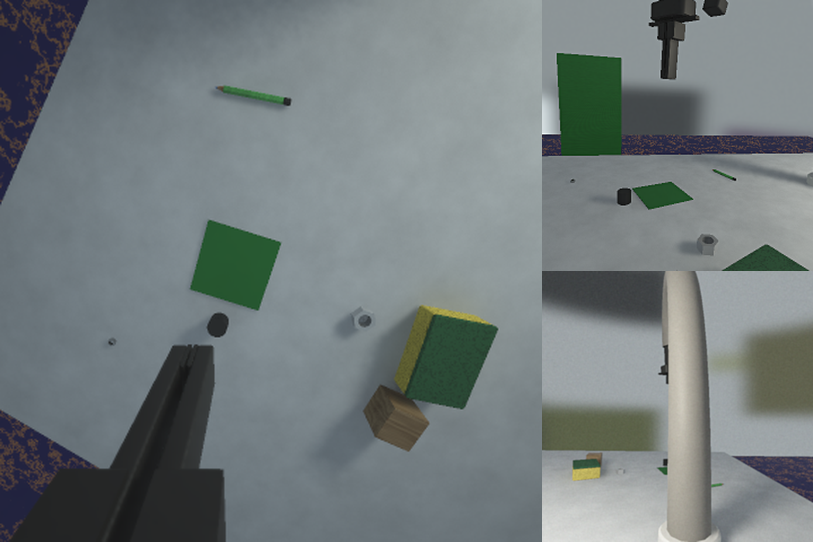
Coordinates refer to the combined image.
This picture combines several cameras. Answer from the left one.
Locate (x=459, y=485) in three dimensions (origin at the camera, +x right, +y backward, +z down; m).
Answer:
(0.275, -0.453, 0.318)

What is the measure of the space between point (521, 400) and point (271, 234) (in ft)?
1.329

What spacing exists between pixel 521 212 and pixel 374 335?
0.720 feet

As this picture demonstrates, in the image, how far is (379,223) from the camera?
36.1 cm

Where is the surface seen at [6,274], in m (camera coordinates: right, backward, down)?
(-0.367, -0.366, 0.005)

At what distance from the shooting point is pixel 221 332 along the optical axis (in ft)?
1.199

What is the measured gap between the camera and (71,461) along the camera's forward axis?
1.350 metres

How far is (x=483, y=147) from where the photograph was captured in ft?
1.129

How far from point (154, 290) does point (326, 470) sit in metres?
0.373

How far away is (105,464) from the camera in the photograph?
1.444 feet

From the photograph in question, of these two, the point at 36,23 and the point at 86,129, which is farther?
the point at 36,23

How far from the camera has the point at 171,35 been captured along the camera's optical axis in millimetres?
308

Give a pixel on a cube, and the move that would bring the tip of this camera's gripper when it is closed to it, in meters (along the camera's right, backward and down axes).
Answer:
(395, 418), offset (0.190, -0.227, 0.134)

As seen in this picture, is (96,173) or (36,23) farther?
(36,23)

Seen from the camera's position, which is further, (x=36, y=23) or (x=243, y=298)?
(x=36, y=23)

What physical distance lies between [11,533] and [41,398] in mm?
1955

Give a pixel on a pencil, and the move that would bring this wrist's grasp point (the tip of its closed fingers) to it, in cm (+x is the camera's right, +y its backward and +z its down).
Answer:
(254,95), offset (1.9, -17.7, -24.2)

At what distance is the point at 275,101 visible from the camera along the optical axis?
1.053 ft

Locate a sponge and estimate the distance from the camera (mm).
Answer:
(443,356), 361 mm

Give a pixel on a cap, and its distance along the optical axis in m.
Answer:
(218, 325), 0.363 m

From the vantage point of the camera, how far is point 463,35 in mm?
318

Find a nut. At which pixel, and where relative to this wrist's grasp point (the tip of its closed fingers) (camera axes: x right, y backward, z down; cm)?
(367,322), offset (16.1, -24.2, 2.0)

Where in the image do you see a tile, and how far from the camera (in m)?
(234, 264), 0.367 m
